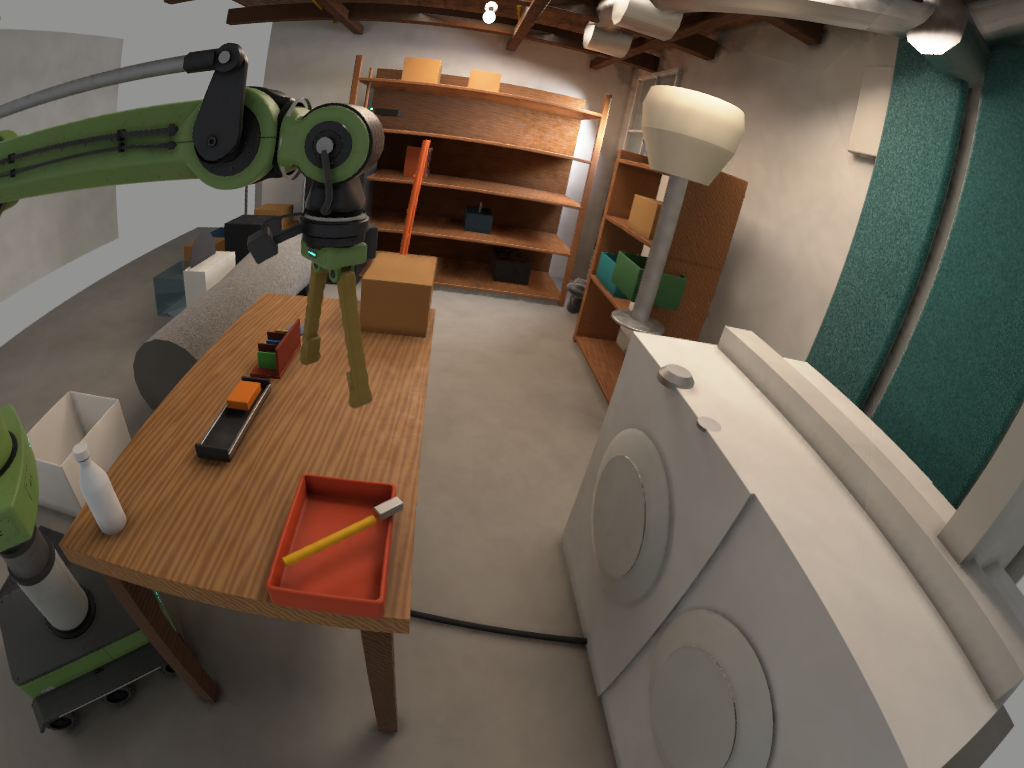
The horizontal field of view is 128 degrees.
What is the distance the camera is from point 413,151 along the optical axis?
3.628 metres

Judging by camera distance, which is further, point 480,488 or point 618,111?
point 618,111

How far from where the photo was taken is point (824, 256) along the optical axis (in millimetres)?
1751

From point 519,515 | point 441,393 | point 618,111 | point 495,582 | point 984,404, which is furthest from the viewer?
point 618,111

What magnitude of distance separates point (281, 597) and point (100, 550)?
381mm

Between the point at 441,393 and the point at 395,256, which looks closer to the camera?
the point at 395,256

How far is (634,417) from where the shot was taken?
1.311 m

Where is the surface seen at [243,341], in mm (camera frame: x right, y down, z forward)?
(-818, -129, 1233)

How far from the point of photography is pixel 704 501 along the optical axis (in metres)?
0.912

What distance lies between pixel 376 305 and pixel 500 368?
170.3 cm

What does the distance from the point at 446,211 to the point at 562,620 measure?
4174 mm

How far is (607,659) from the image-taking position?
122.8 cm

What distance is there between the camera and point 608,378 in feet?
10.090

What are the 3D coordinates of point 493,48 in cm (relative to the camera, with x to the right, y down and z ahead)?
(-19.0, -344.1, 384.5)

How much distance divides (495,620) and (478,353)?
2019 millimetres

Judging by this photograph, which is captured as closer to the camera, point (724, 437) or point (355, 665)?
point (724, 437)

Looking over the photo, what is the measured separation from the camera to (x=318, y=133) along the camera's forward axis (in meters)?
0.324

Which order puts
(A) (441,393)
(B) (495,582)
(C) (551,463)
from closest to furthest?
(B) (495,582) < (C) (551,463) < (A) (441,393)

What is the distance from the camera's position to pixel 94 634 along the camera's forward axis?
0.763m

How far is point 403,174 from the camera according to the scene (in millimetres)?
3725

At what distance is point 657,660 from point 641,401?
70.9 cm

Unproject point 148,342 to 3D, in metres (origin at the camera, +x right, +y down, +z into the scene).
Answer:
(-1.603, -0.183, 1.581)

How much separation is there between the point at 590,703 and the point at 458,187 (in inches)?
146.28
